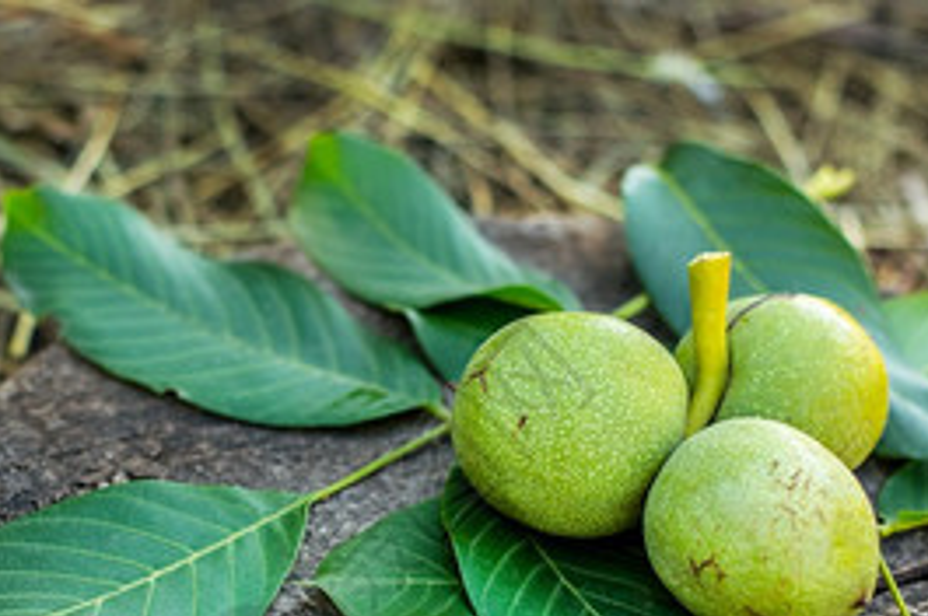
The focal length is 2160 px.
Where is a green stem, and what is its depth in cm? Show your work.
Location: (709, 334)
Opposite edges: (702, 428), (712, 253)
Size in pixels = sqrt((712 - 702)^2 + (428 - 253)^2) = 175 px
Physical size: about 3.6 cm
Depth = focal length * physical size / size in pixels = 2160 * 3.6 / 175 = 44.4 cm
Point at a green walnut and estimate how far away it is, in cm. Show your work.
Location: (569, 421)
Opposite edges: (467, 474), (674, 362)
Size in pixels = sqrt((674 - 467)^2 + (474 - 362)^2) = 235 px
Physical size: about 4.7 cm
Depth = focal length * physical size / size in pixels = 2160 * 4.7 / 235 = 43.2 cm
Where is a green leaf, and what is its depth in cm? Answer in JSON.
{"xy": [61, 614], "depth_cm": 42.6}
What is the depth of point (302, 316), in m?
0.509
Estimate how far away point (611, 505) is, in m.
0.439
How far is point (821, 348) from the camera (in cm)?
44.5
